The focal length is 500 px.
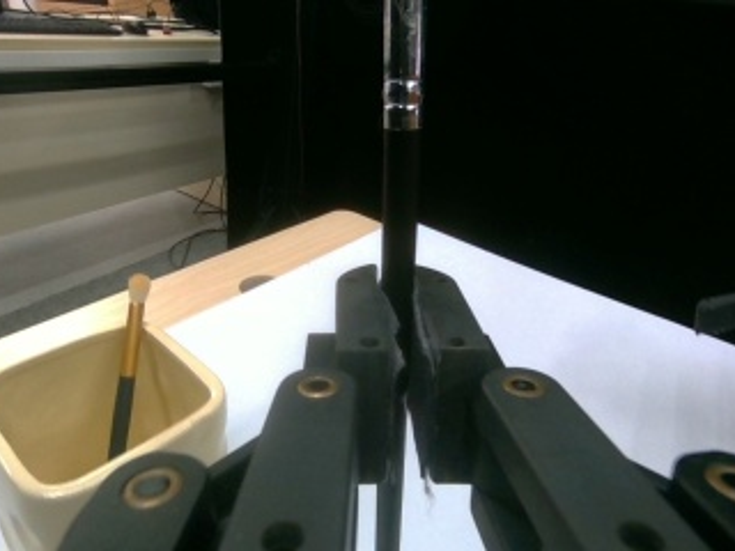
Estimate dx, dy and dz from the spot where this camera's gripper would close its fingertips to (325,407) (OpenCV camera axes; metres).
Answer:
(-0.010, 0.010, -0.048)

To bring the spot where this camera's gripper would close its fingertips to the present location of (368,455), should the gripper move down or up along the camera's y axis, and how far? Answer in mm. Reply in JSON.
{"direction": "down", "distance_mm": 21}

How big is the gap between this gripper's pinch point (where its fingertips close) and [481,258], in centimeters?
51.7

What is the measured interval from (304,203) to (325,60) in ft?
1.424

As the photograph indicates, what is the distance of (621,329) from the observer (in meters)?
0.516

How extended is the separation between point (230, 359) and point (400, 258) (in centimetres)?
32.7

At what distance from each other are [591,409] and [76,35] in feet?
4.733

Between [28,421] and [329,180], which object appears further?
[329,180]

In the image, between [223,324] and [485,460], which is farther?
[223,324]

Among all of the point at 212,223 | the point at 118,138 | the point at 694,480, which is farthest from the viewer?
the point at 212,223

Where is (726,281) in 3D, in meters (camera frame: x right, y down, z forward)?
(0.626, 0.010, 0.892)

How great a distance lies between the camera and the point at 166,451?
18.3 cm

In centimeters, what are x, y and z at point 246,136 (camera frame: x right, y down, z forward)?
(-33.5, -38.4, 136.3)

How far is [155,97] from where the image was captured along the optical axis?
149.7cm

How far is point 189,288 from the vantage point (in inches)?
19.66

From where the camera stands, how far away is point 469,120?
109.6 centimetres

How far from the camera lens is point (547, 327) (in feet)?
1.647

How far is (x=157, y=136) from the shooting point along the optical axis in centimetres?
156.1

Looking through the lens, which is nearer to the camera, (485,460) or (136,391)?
(485,460)

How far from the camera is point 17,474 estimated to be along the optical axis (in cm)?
16.0

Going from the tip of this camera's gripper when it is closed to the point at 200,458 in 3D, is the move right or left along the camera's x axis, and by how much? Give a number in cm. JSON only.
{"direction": "left", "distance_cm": 7.3}

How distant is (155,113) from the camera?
1519 mm

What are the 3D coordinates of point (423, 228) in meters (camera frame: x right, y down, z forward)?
(0.073, -0.062, 0.663)

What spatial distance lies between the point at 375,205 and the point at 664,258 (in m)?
0.706

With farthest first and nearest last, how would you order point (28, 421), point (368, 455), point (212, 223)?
point (212, 223), point (28, 421), point (368, 455)

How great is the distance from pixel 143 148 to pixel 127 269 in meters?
0.437
